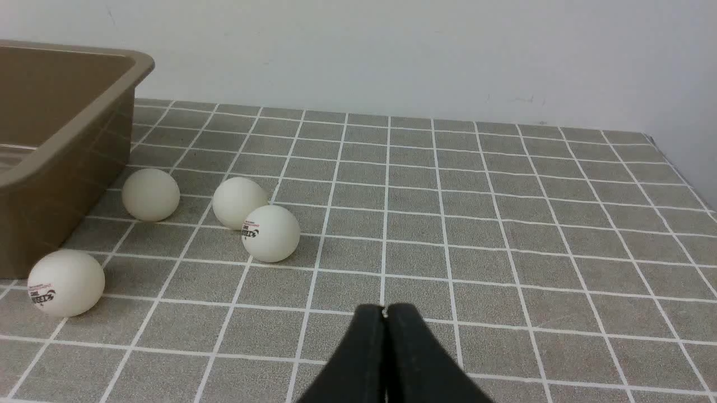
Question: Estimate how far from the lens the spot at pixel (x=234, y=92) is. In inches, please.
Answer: 22.5in

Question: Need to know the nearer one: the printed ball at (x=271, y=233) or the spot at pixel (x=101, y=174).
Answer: The printed ball at (x=271, y=233)

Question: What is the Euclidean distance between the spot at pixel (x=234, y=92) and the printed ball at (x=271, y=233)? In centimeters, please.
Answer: 27.9cm

